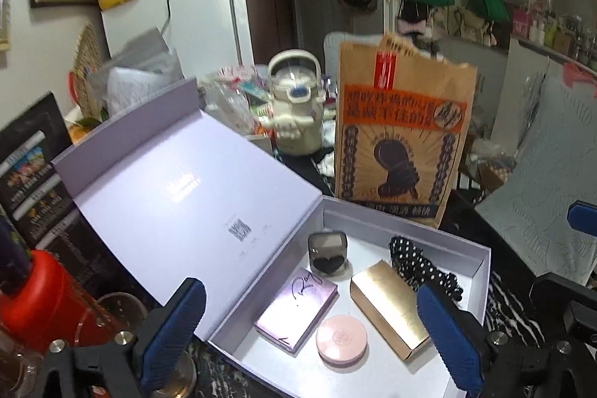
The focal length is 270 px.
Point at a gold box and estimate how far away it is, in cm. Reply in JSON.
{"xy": [391, 309], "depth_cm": 23.5}
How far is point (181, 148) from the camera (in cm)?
30.6
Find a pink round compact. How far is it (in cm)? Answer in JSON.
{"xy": [342, 340], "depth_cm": 23.1}
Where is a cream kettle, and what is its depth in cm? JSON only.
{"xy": [295, 106], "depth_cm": 43.7}
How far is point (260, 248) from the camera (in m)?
0.271
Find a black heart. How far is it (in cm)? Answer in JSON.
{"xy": [326, 254], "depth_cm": 29.3}
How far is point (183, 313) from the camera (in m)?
0.088
